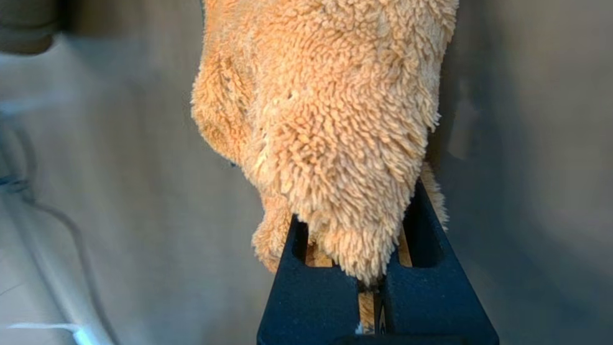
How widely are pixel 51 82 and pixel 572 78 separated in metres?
0.533

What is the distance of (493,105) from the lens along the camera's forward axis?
0.109 m

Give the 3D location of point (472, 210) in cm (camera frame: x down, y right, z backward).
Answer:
(1.3, 5.5, -12.9)

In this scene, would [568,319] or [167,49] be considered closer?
[568,319]

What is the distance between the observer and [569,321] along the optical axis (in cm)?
12.0

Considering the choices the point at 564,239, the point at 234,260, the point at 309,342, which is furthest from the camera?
the point at 234,260

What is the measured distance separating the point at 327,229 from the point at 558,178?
0.067 metres

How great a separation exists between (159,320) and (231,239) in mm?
391

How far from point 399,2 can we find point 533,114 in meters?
0.047

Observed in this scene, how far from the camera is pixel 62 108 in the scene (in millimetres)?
486

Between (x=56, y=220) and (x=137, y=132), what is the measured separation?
746mm

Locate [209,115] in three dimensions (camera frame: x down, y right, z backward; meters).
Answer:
(-0.017, -0.030, -0.124)

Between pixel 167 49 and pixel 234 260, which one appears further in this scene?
pixel 234 260

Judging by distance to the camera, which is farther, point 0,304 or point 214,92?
point 0,304

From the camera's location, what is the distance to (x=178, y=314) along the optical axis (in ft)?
1.636

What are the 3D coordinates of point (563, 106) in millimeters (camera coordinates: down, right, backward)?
(-16, 64, -96)

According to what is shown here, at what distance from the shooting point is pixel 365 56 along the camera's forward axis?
88mm

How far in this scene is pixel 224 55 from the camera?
116mm

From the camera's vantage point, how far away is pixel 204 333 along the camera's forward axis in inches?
17.72

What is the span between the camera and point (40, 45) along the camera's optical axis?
1.064 feet

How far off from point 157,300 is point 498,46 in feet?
1.820

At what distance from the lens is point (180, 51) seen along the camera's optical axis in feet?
0.734

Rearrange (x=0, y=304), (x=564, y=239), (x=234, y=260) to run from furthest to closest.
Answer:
(x=0, y=304), (x=234, y=260), (x=564, y=239)
